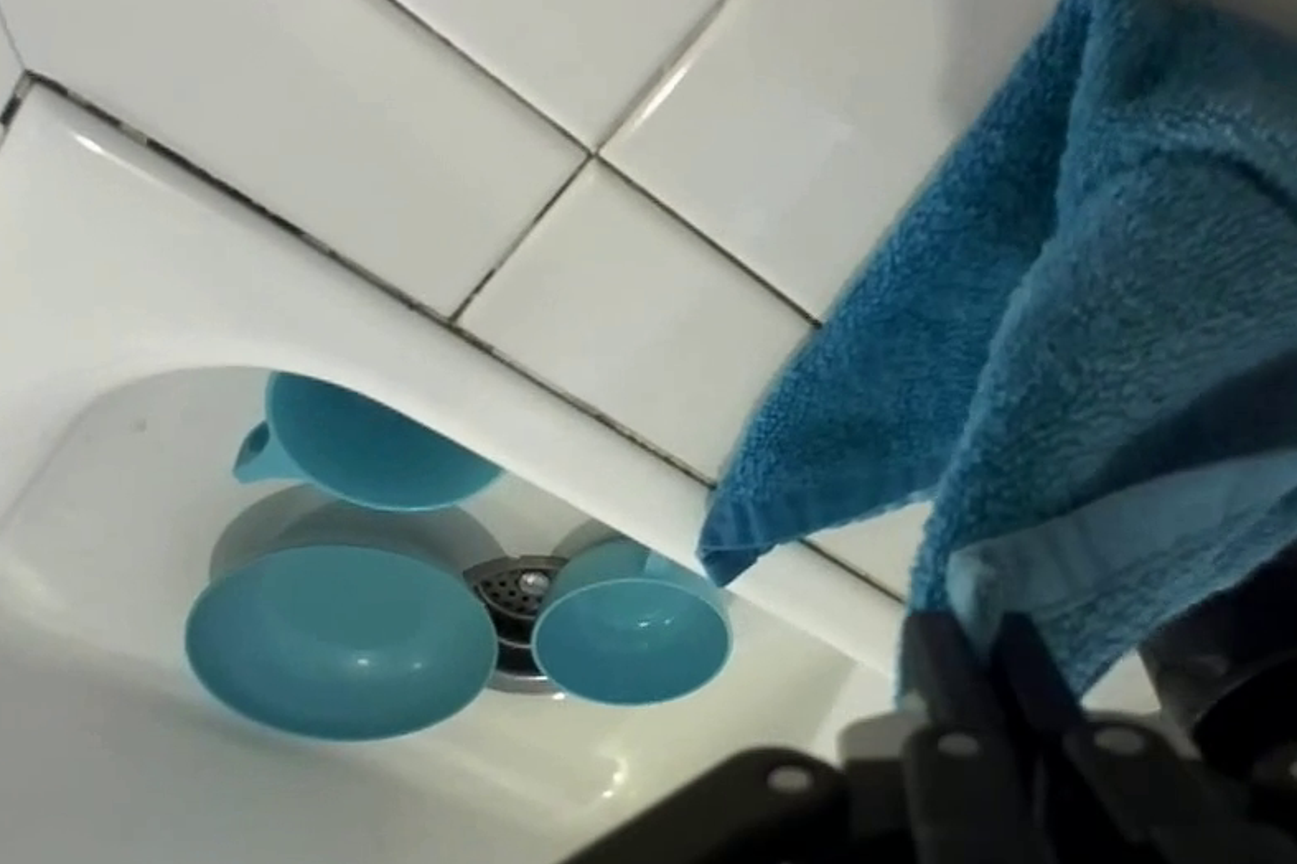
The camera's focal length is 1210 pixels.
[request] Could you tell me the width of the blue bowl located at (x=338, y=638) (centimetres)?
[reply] 14.5 centimetres
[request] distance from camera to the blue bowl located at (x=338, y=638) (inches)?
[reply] 23.8 inches
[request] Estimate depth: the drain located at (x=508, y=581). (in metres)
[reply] 0.599 metres
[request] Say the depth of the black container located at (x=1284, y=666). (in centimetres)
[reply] 36.3 centimetres
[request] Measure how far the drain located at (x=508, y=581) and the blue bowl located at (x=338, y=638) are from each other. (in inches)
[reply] 3.6 inches
